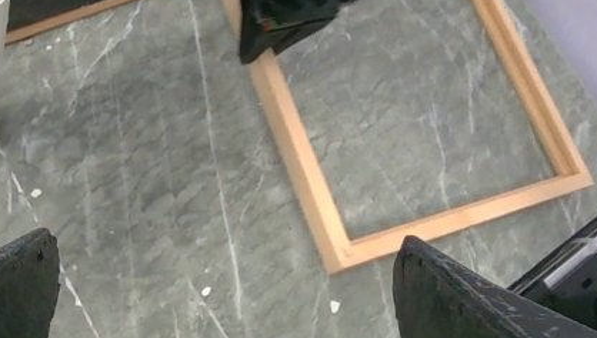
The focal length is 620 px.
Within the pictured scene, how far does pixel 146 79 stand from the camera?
0.500 meters

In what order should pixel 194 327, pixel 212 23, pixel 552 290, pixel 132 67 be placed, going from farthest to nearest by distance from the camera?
1. pixel 552 290
2. pixel 212 23
3. pixel 132 67
4. pixel 194 327

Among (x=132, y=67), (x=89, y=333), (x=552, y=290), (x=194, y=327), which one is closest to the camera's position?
(x=89, y=333)

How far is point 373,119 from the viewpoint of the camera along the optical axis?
1.913 ft

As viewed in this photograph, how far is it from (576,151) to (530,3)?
0.745 ft

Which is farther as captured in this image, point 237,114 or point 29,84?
point 237,114

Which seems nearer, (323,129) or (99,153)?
(99,153)

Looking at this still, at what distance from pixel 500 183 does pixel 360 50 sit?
0.620ft

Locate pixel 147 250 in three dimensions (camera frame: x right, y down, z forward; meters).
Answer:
(-0.112, 0.060, 0.449)

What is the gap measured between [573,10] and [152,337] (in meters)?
0.618

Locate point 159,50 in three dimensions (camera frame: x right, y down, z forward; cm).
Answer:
(-11.8, -10.0, 51.4)

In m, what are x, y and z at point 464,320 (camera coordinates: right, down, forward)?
(0.027, 0.025, 0.102)

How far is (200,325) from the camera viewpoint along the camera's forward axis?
0.445 meters

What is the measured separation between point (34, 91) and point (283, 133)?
0.648 ft

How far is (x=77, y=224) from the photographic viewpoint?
43.4 cm

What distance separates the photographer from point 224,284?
46.4 centimetres

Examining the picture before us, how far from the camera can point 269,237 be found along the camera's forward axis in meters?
0.494

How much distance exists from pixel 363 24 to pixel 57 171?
0.335 metres

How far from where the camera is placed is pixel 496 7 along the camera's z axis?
0.697 metres

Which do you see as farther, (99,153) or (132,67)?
(132,67)

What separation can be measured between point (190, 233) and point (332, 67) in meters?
0.218

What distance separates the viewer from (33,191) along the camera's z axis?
0.429m

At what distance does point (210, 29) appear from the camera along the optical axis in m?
0.544
